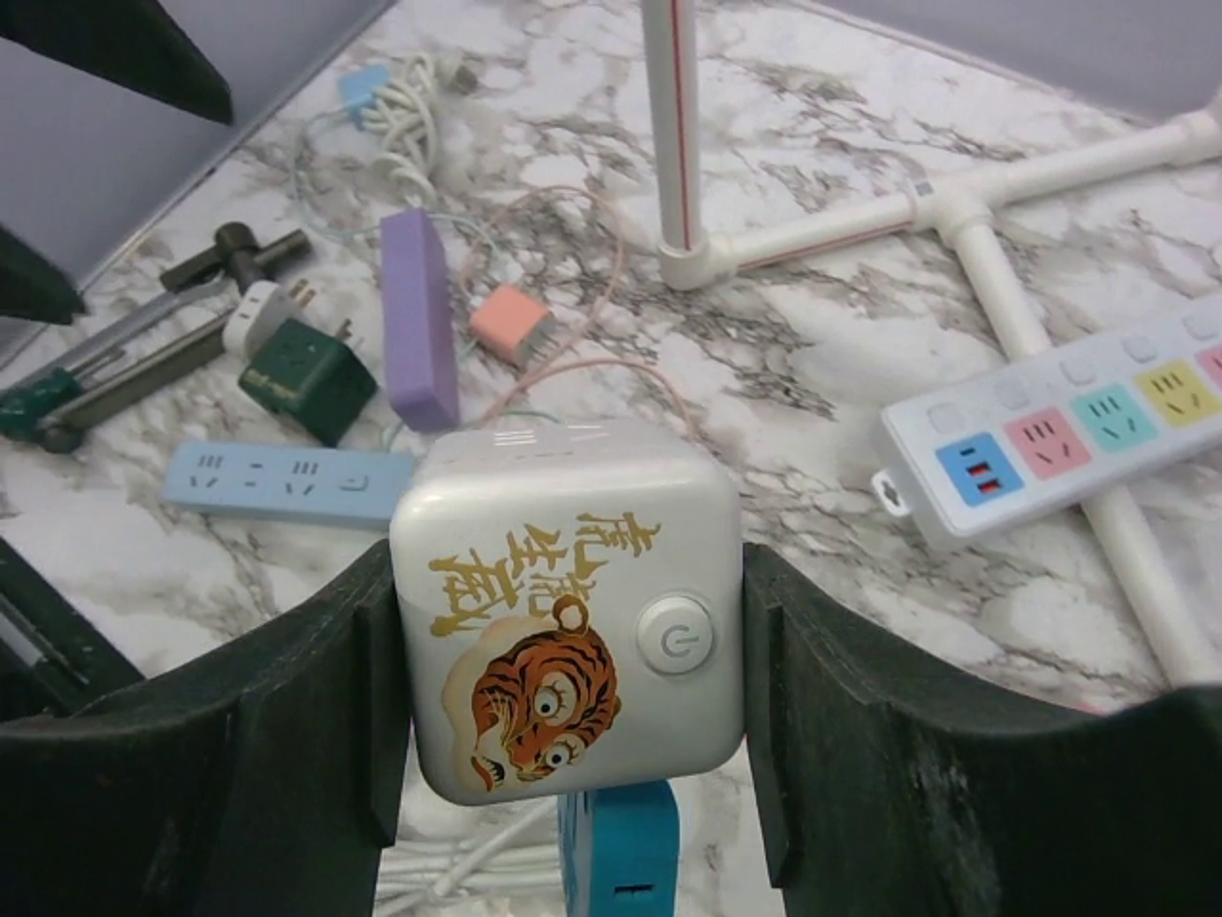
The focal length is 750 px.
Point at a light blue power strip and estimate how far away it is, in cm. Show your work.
Location: (346, 488)
Endpoints: (285, 521), (290, 447)
Apparent size = √((290 - 285)² + (521 - 447)²) = 74 px
Real size ≈ 4.7 cm
Depth = focal length · real size / apparent size = 750 · 4.7 / 74 = 47.6 cm
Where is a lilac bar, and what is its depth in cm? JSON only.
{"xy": [422, 363], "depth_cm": 46.5}
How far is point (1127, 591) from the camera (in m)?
0.40
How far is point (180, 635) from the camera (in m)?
0.47
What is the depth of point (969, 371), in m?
0.47
